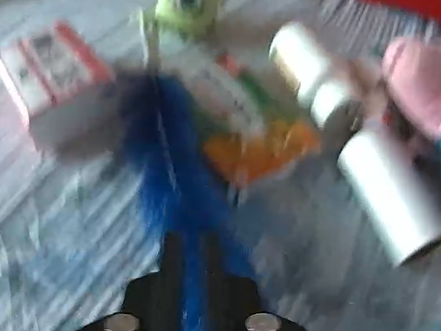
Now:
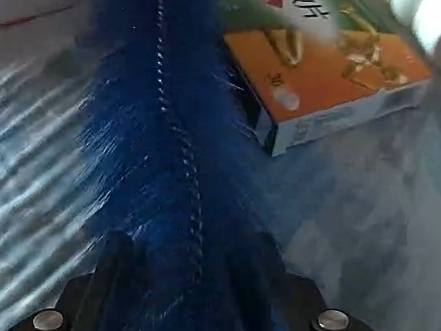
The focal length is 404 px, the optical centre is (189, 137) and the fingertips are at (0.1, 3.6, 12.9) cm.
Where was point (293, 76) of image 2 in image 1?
[242, 163]
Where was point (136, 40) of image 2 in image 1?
[152, 153]
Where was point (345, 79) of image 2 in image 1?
[272, 158]
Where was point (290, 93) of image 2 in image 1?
[243, 172]
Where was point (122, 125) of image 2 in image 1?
[158, 204]
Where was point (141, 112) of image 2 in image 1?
[167, 197]
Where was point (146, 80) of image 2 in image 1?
[165, 179]
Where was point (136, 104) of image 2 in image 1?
[162, 192]
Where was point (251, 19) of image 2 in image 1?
[215, 132]
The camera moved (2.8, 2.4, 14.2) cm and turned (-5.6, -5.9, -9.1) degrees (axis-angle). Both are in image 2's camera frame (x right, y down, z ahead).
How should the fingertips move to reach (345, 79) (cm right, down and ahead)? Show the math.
Match in image 1: (272, 158)
Lens distortion: too large to triangulate
Depth ≈ 15.6 cm
Right of the camera ≈ 6.4 cm
Down from the camera ≈ -2.4 cm
Offset = (right, down, depth) - fingertips = (6.4, -2.4, 15.6) - (0.1, 3.6, 12.9) = (6.3, -6.0, 2.7) cm
Is that point where the fingertips would close? no
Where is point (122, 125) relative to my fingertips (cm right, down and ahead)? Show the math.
Match in image 1: (158, 204)
Lens distortion: small
With the camera's turn undone = (158, 204) rotated by (5.6, 5.9, 9.1) degrees = (193, 162)
Disparity in x = 193 - 122 = 71 px
Pixels from centre = 193 - 189 = 4 px
Depth = (focal length · move right - pixels from centre · move ahead) / disparity = (404 · 2.8 - 4 · 14.2) / 71 = (1131.2 - 56.8) / 71 = 1074.4 / 71 = 15.1 cm
Right of the camera = (x - centre x) · depth / focal length = (122 - 189) · 15.1 / 404 = -2.5 cm
Down from the camera = (y - centre y) · depth / focal length = (125 - 137) · 15.1 / 404 = -0.4 cm
Offset = (right, down, depth) - fingertips = (-2.5, -0.4, 15.1) - (0.1, 3.6, 12.9) = (-2.6, -4.0, 2.2) cm
Is that point where the fingertips would close? no
